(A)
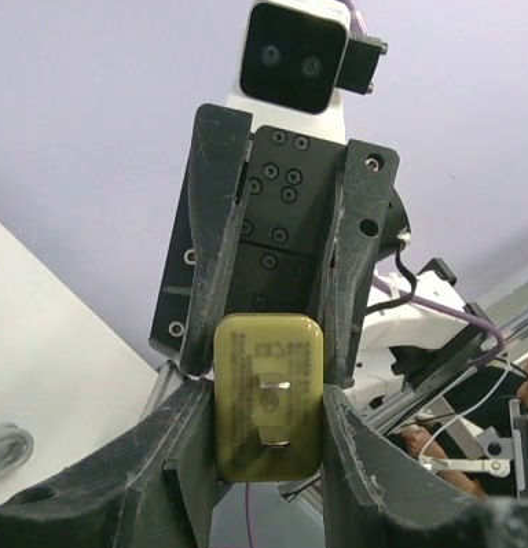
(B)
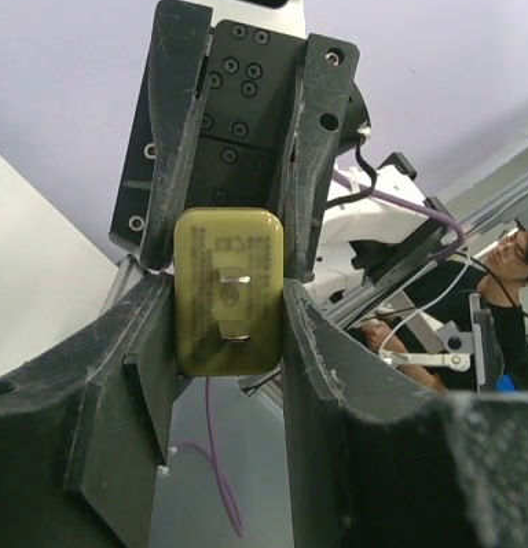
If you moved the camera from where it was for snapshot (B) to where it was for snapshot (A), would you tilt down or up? up
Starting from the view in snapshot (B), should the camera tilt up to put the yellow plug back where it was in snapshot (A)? yes
